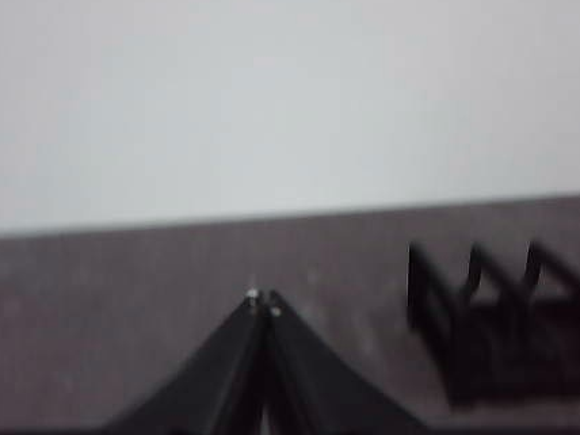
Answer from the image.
The point at [538, 95] and the point at [437, 319] differ in depth, and the closer of them is the point at [437, 319].
Between the point at [548, 350] and the point at [153, 34], the one closer to the camera is the point at [548, 350].
From the lens, the point at [377, 424] is about 8 centimeters away.
The distance separating the point at [153, 34] and the point at [548, 350] is roughly 55 centimeters.
The camera's distance to the point at [469, 237] is greater than its distance to the point at [538, 418] by 30 centimeters.
The Euclidean distance from the point at [437, 319] to the point at [469, 237] measures 27 centimeters.
Going straight from the point at [538, 95] to the point at [377, 424] covers 82 centimeters.
